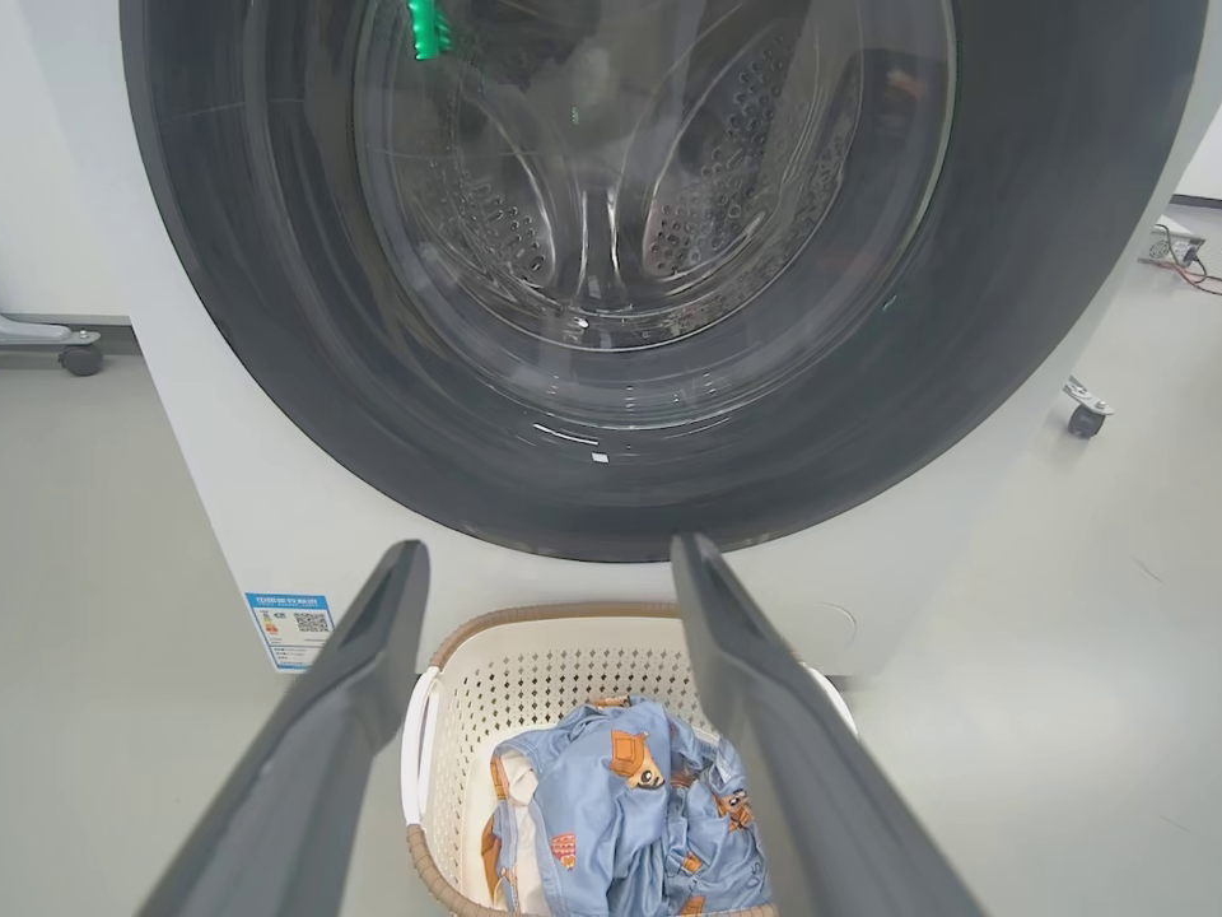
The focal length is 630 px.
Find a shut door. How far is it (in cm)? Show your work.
Location: (234, 256)
Endpoints: (191, 281), (1099, 281)
Apparent size = 1099 - 191 = 908 px
Actual size ≈ 46.5 cm
Distance = focal length × actual size / apparent size = 630 × 46.5 / 908 = 32.3 cm
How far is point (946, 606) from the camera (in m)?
0.706
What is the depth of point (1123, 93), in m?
0.255
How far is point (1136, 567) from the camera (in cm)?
77.1
